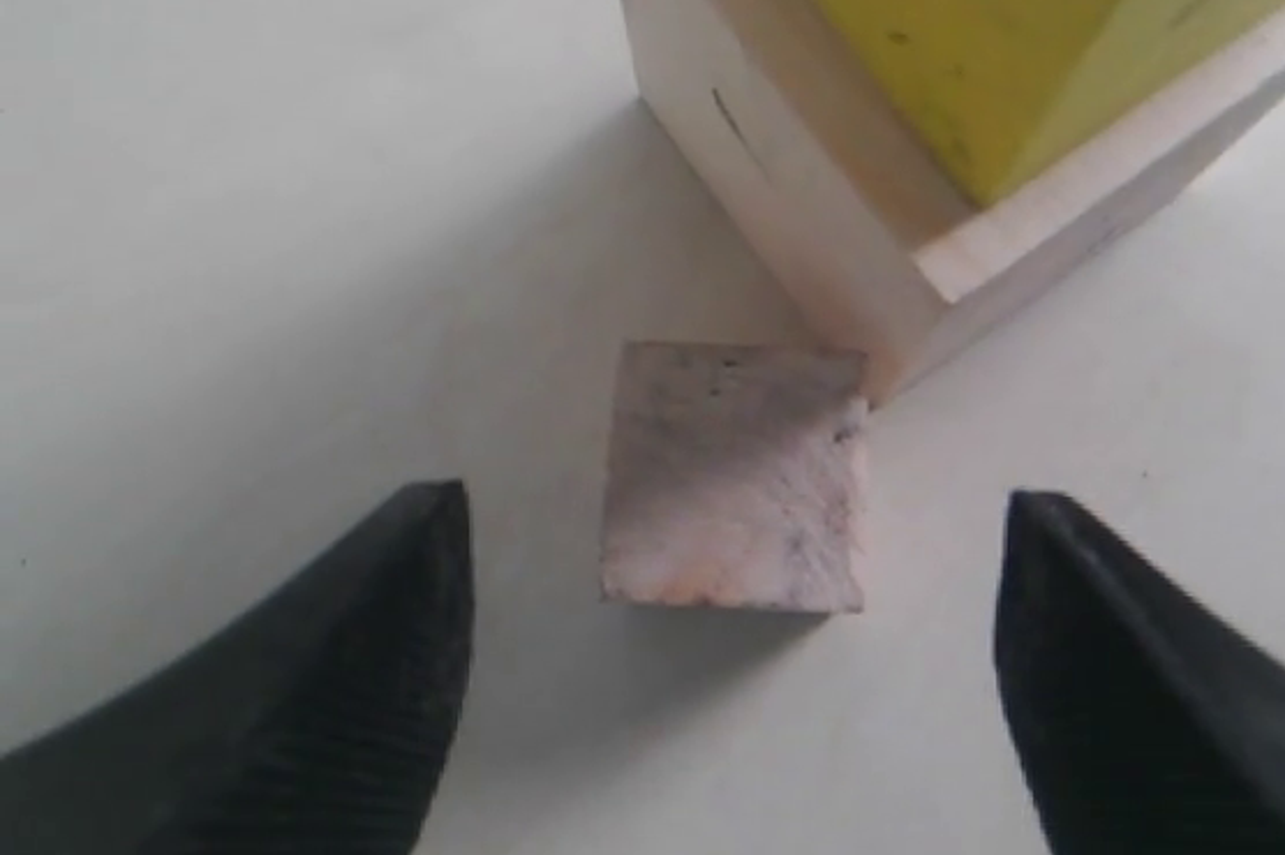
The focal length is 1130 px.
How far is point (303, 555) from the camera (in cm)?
20.5
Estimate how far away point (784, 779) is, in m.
0.194
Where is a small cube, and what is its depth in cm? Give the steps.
Location: (736, 444)
Edge pixels: (730, 607), (741, 346)
Apparent span = √((741 - 730)² + (607 - 346)²) = 261 px
Real span ≈ 3.9 cm
Depth = focal length · real span / apparent span = 1130 · 3.9 / 261 = 16.9 cm
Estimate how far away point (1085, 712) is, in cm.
9.6
